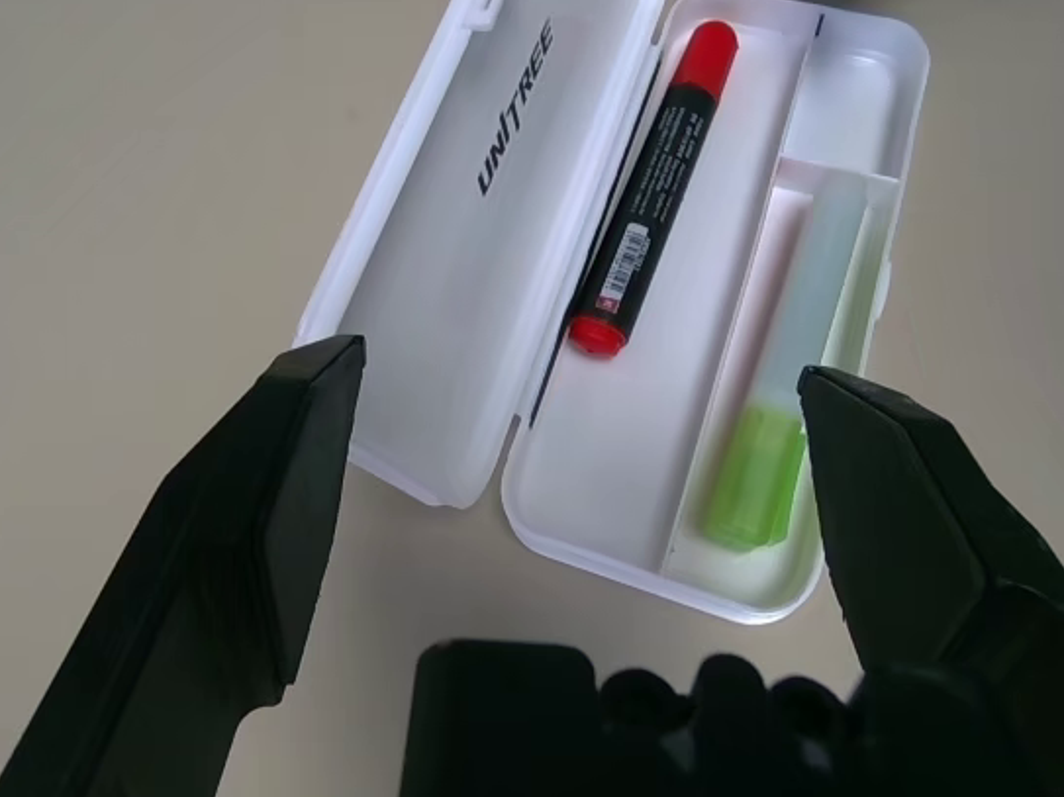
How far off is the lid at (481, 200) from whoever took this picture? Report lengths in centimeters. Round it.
19 cm
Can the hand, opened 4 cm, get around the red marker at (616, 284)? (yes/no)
Yes
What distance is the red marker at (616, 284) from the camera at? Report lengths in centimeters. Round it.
22 cm
